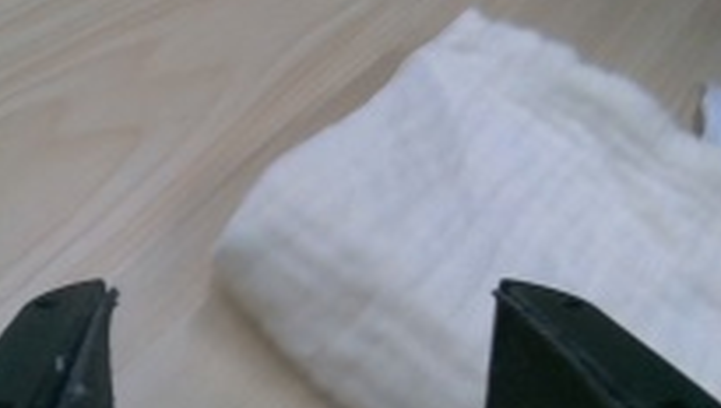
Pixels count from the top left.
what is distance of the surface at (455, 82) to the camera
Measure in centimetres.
~25.0 centimetres
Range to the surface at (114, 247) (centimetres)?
~18.7 centimetres
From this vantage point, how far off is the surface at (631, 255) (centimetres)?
~23.0 centimetres
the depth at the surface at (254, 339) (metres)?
~0.187 metres
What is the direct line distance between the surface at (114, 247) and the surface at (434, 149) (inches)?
~3.7 inches
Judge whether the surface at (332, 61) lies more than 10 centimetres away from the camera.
yes
